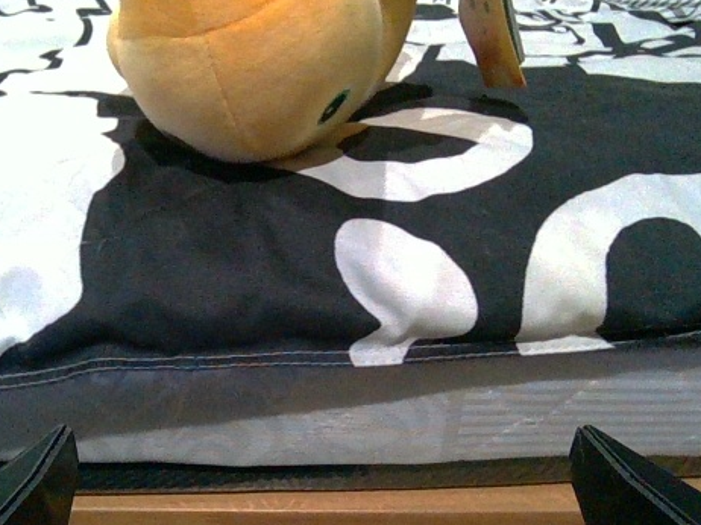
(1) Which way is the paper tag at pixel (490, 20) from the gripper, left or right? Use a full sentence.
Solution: To reach the paper tag at pixel (490, 20), the hand has to go right.
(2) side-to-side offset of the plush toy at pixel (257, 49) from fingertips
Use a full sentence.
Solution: Measured sideways from the fingers, the position of the plush toy at pixel (257, 49) is 12 millimetres to the left.
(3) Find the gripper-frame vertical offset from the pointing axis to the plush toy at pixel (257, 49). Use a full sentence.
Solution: The TCP, moving up or down in the gripper's frame to center on the plush toy at pixel (257, 49), needs to go 47 millimetres up.
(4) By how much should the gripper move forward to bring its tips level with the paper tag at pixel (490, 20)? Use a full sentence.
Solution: Depth-wise, along the approach, the paper tag at pixel (490, 20) lies in front of the fingers by 239 millimetres.
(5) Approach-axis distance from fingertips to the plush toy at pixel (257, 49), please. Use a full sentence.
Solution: Along the gripper's pointing direction, the plush toy at pixel (257, 49) lies ahead of the fingertips by 123 millimetres.
